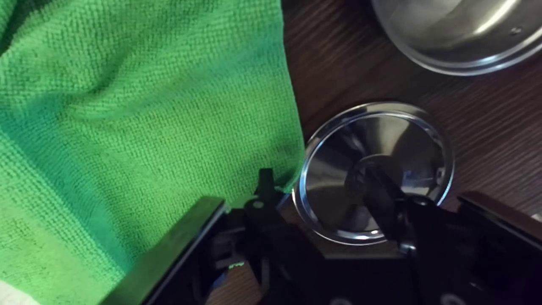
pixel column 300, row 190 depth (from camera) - 7.3 inches
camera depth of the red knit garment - not in this picture
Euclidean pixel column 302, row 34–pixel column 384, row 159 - 3.3 inches
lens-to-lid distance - 7.2 inches
